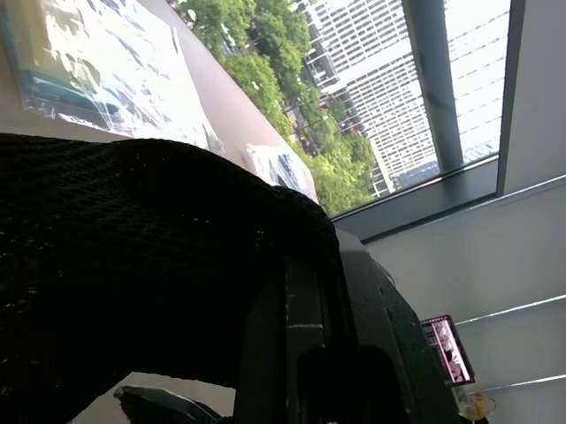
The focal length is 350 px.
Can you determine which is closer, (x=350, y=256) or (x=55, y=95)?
(x=350, y=256)

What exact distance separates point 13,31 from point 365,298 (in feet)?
0.802

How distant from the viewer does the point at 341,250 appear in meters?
0.074

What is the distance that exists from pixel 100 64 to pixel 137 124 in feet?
0.159

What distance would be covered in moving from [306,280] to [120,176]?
7.2 cm

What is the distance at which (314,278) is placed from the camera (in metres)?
0.068

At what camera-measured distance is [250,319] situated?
63 mm

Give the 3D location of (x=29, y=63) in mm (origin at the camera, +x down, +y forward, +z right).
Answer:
(-89, 197, -146)

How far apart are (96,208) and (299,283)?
0.182 ft

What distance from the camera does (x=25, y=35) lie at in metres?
0.199

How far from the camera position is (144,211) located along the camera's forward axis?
3.59 inches

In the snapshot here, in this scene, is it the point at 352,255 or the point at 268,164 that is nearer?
the point at 352,255

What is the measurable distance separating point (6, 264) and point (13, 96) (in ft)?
0.514

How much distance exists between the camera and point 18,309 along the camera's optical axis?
80mm

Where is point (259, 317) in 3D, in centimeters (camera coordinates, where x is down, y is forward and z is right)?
(1.8, 6.3, -0.4)

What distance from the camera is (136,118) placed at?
0.278 m

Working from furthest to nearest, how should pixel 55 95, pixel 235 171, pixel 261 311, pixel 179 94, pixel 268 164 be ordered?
pixel 268 164 > pixel 179 94 > pixel 55 95 > pixel 235 171 > pixel 261 311

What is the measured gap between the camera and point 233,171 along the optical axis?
0.089 m

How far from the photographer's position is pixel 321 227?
0.073 metres

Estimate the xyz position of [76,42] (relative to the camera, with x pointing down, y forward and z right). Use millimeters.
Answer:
(-119, 234, -141)

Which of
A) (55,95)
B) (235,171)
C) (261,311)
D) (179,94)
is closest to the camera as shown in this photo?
(261,311)
